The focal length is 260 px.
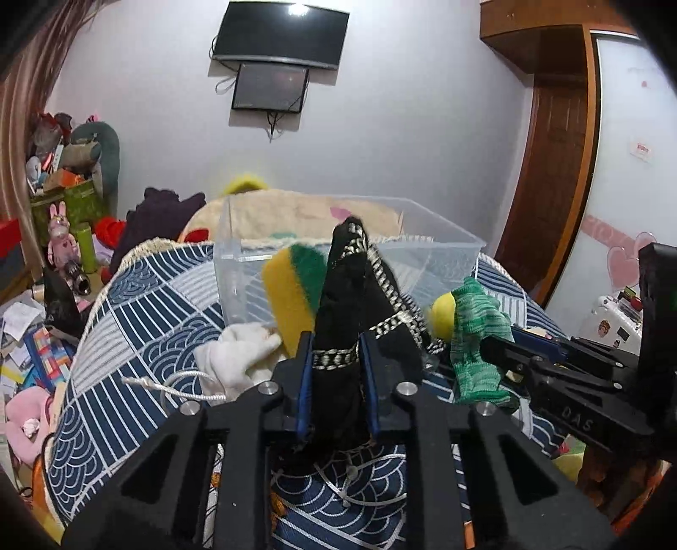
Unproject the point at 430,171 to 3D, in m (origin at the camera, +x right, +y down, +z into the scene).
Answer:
(0.643, -0.718, 1.666)

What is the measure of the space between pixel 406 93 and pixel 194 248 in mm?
1654

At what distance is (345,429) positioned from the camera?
9.5 centimetres

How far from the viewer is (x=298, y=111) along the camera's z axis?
123.1 centimetres

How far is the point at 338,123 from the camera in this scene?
1.371 meters

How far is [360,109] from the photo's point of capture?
135.0 centimetres

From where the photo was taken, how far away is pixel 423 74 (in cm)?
128.9

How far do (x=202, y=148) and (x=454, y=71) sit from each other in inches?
69.69

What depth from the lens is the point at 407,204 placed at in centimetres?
36.0

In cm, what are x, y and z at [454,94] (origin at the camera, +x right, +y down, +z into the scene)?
(81.7, -126.9, 139.6)

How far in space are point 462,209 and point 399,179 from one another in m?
0.649

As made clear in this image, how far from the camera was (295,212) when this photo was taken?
2.408 feet

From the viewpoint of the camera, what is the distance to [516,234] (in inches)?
73.23

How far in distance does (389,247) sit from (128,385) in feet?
0.744

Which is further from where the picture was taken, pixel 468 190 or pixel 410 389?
pixel 468 190

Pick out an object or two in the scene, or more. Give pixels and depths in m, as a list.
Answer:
- yellow-green sponge [292,291]: 0.134 m
- yellow ball [442,315]: 0.203 m
- bin [444,250]: 0.221 m
- green cloth [473,338]: 0.157 m
- white cloth [237,355]: 0.119 m
- wooden door [550,169]: 1.434 m

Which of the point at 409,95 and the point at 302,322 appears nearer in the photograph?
the point at 302,322
